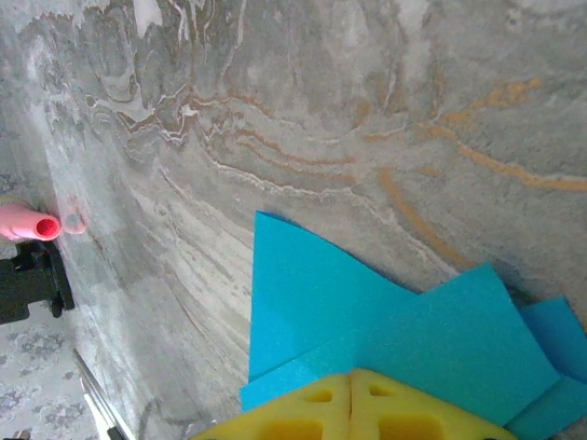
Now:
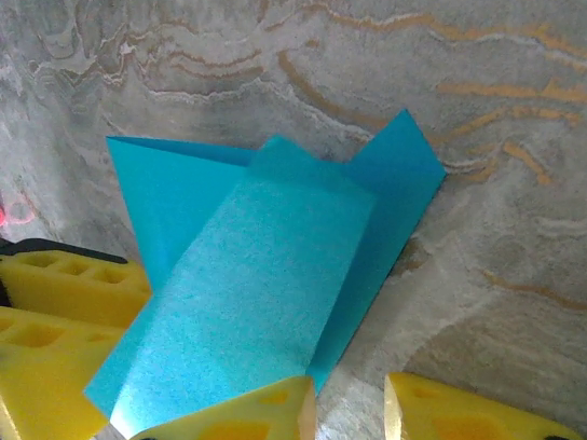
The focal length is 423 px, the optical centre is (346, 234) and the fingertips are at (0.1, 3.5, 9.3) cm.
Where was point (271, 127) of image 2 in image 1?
[361, 246]
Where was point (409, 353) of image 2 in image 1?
out of view
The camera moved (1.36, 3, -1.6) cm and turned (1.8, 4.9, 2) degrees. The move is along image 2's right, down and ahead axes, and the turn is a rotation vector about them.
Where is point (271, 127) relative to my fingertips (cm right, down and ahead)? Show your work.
In image 1: (361, 246)
Lens distortion: small
Without the rotation = (361, 246) rotated by (-1.8, -4.9, -2) degrees = (325, 259)
Parallax in y = 259 - 127 = 132 px
Pixels from centre = 259 - 234 = 25 px
Depth = (focal length * move down - pixels from centre * move ahead) / parallax = (423 * 3 - 25 * (-1.6)) / 132 = (1269 - (-40)) / 132 = 1309 / 132 = 9.9 cm
Right of the camera = (x - centre x) * depth / focal length = (271 - 346) * 9.9 / 423 = -1.8 cm
Down from the camera = (y - centre y) * depth / focal length = (127 - 234) * 9.9 / 423 = -2.5 cm
From the fingertips = (right, down, depth) - fingertips = (-1.8, -2.5, 9.9) - (0.1, 3.5, 9.3) = (-1.9, -6.0, 0.6) cm
Between the fingers? no
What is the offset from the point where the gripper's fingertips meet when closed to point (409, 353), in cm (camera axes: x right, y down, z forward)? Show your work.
In image 1: out of view, so can't triangulate
Estimated depth ≈ 8.8 cm
Right of the camera = (x - centre x) * depth / focal length = (409 - 346) * 8.8 / 423 = 1.3 cm
Down from the camera = (y - centre y) * depth / focal length = (353 - 234) * 8.8 / 423 = 2.5 cm
From the fingertips = (right, down, depth) - fingertips = (1.3, 2.5, 8.8) - (0.1, 3.5, 9.3) = (1.2, -1.0, -0.5) cm
Between the fingers? maybe
